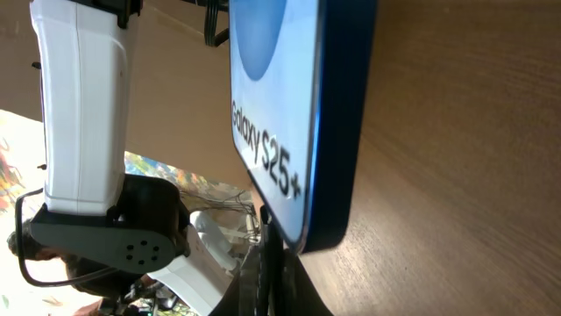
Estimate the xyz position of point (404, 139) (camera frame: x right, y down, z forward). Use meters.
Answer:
(0.210, -0.030, 0.470)

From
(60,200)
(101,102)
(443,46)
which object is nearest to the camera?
(101,102)

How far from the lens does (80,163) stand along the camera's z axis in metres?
0.244

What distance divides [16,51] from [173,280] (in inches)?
28.49

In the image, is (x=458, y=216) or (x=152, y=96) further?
(x=152, y=96)

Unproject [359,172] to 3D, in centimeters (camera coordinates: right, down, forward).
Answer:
(15.4, 2.9, 53.7)

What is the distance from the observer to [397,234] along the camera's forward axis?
42.1 centimetres

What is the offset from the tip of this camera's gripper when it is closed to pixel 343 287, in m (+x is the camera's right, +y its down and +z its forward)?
(0.111, 0.186, 0.386)

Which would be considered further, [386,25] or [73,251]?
[386,25]

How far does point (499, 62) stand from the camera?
0.372 metres

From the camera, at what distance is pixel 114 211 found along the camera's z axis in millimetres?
274

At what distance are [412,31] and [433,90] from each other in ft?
0.518

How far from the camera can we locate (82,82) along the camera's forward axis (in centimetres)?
21.8

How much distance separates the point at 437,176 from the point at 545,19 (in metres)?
0.223

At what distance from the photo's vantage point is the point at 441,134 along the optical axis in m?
0.412

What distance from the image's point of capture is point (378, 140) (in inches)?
20.53

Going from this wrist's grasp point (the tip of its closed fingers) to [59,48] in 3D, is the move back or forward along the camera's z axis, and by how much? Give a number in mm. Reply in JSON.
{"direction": "forward", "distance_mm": 110}

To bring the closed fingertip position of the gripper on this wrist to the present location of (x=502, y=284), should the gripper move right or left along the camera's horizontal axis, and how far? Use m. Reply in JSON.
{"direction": "right", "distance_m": 0.234}

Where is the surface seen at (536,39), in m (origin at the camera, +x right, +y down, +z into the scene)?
(0.313, -0.143, 0.343)

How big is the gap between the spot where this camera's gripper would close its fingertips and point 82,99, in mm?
216

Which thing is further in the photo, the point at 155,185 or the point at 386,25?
the point at 386,25

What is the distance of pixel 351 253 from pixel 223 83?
578mm

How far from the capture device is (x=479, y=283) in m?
0.312

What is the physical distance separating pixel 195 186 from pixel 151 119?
1.994 metres

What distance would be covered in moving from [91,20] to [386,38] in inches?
22.07

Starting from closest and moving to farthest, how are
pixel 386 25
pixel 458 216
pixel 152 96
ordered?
pixel 458 216, pixel 386 25, pixel 152 96

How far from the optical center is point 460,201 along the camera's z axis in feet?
1.174
